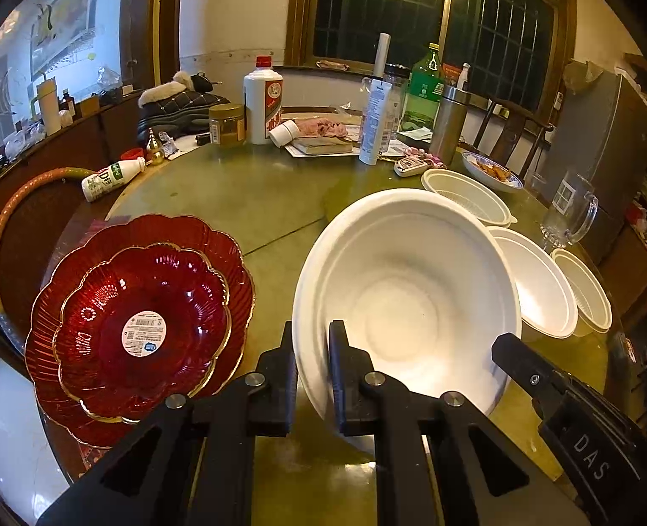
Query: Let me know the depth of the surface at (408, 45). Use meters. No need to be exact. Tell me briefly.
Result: From where the picture was taken, the surface at (408, 45) is about 1.22 m away.
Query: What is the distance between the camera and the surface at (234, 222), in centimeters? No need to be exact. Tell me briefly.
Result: The range from the camera to the surface at (234, 222) is 34 cm.
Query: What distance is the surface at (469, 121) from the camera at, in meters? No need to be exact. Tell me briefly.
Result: Relative to the camera, the surface at (469, 121) sits at a depth of 1.32 m.
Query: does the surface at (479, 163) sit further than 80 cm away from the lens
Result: no
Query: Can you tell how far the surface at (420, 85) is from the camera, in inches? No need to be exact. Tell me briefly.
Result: Measured from the camera, the surface at (420, 85) is 24 in away.
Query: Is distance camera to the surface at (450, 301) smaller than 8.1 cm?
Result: no
